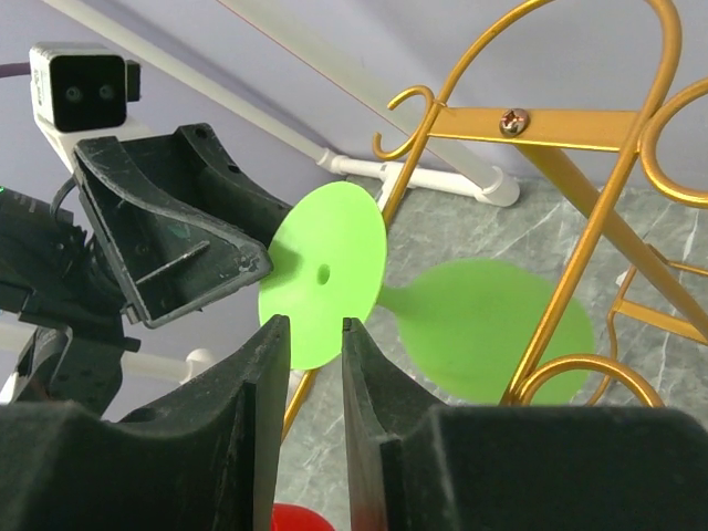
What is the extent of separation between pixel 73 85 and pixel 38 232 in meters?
0.094

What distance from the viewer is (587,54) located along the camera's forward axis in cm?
33.6

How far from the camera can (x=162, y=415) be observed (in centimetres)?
7.0

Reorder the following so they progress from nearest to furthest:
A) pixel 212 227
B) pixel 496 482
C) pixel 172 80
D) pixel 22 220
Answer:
pixel 496 482 → pixel 212 227 → pixel 22 220 → pixel 172 80

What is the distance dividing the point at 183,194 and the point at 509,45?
267 millimetres

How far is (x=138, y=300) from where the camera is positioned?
9.12 inches

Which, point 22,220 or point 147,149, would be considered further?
point 22,220

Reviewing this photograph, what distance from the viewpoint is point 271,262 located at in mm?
203

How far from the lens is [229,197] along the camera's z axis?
25.3 cm

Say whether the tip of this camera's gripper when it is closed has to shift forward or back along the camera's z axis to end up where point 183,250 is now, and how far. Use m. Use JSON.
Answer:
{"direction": "forward", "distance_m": 0.078}

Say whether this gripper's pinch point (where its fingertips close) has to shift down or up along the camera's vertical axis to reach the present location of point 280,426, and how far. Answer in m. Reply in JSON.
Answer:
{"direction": "down", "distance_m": 0.023}

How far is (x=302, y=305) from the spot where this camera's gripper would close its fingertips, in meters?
0.044

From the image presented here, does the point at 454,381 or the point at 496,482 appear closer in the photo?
the point at 496,482

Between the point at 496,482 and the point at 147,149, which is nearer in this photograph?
the point at 496,482

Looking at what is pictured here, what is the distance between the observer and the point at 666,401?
1.276ft

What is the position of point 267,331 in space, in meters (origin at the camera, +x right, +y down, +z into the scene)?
(-0.023, 0.017, 0.125)

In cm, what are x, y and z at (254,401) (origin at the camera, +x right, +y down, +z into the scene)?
(-1.7, 2.4, 8.3)

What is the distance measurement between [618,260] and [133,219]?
419 millimetres

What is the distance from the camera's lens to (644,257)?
0.228m

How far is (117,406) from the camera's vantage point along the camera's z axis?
0.754 m

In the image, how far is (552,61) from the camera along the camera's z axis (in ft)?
1.180

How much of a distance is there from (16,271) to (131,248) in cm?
10.6

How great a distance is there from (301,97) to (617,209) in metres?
0.431

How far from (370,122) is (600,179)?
29.5 centimetres

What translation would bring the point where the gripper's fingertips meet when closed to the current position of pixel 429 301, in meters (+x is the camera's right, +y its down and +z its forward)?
(0.048, -0.001, 0.079)

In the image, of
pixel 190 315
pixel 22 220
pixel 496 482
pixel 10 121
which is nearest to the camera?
pixel 496 482

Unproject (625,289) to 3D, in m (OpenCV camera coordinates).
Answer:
(0.221, 0.019, 0.401)
